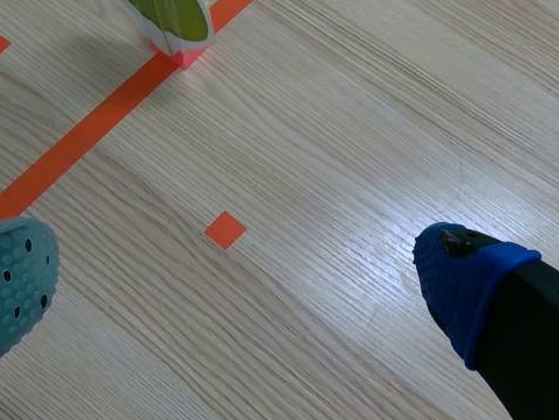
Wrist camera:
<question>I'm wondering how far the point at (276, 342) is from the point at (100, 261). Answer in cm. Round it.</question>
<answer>12</answer>
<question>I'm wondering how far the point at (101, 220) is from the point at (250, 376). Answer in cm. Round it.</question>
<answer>13</answer>
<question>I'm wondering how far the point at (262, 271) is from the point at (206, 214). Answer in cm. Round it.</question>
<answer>5</answer>
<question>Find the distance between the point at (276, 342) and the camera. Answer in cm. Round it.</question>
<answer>27</answer>
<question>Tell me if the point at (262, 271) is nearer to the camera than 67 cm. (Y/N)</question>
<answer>Y.</answer>
